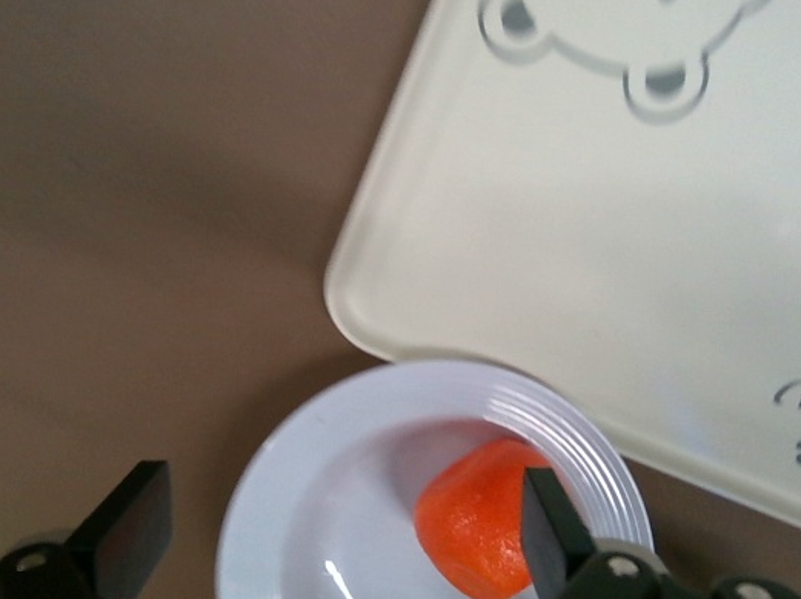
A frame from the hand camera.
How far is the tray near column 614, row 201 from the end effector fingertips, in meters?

~0.186 m.

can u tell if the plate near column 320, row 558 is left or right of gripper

Left.

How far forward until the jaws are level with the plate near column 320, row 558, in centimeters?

~15.9 cm.

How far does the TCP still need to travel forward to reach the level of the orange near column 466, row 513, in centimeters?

~11.7 cm.

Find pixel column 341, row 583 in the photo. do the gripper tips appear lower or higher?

Higher.

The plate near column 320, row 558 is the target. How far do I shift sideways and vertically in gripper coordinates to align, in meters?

Left 0.026 m, then down 0.112 m.

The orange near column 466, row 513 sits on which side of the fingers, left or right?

Right.

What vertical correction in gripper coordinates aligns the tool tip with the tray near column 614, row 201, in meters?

Up 0.085 m.

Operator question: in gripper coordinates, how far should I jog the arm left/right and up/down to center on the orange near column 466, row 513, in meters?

Right 0.050 m, then down 0.064 m.

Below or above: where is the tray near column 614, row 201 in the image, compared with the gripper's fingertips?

Above.

